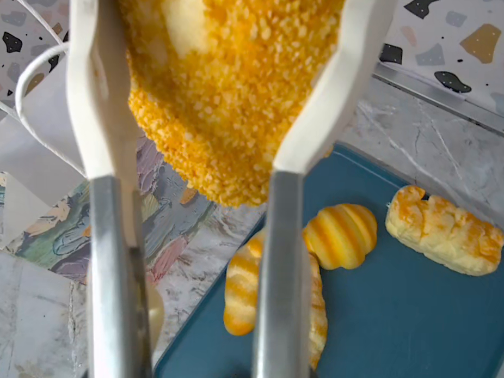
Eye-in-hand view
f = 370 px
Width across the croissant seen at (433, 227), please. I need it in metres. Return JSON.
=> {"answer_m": 0.061}
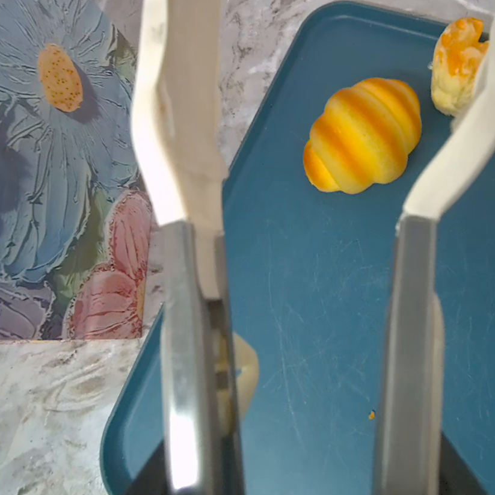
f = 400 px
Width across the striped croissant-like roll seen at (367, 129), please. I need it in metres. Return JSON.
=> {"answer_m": 0.074}
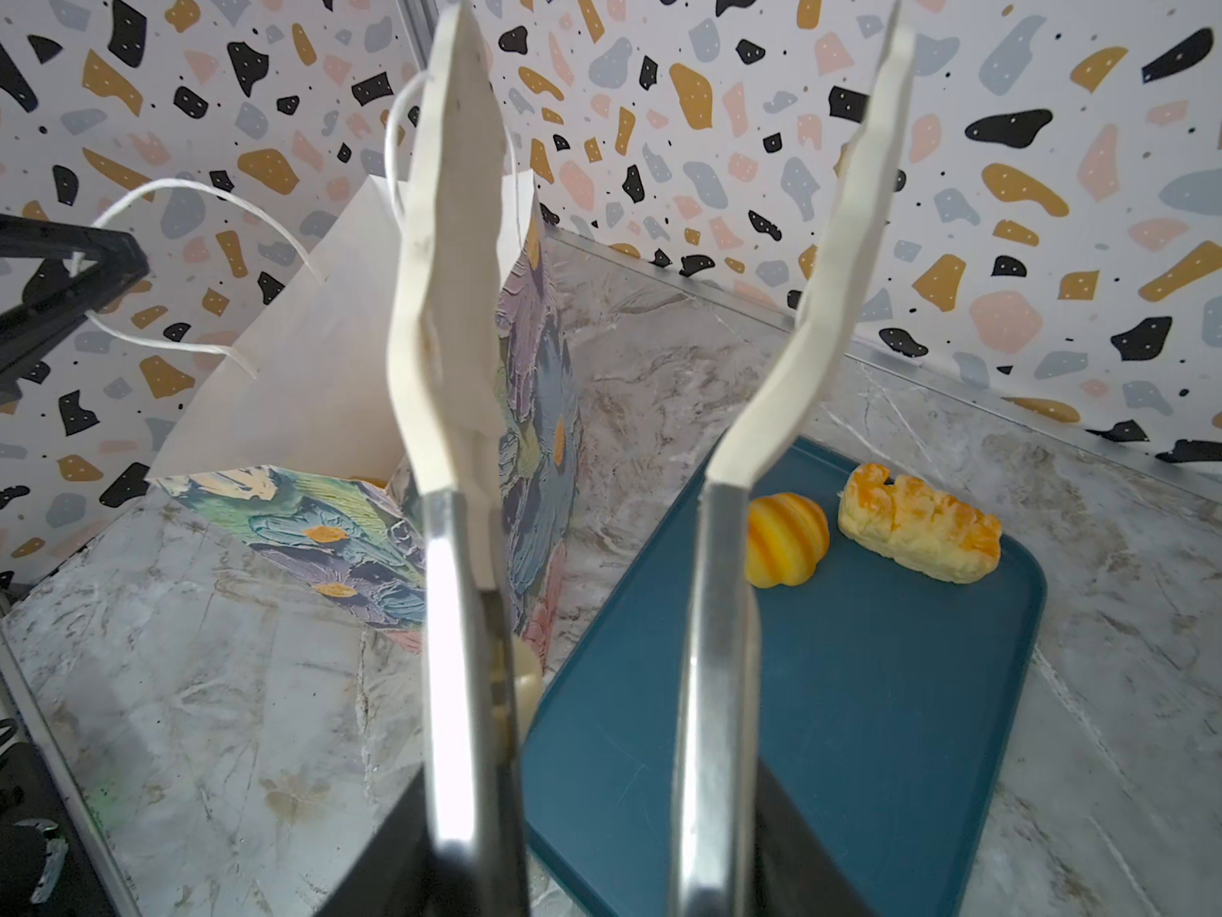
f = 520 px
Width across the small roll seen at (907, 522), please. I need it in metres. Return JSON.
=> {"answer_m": 0.061}
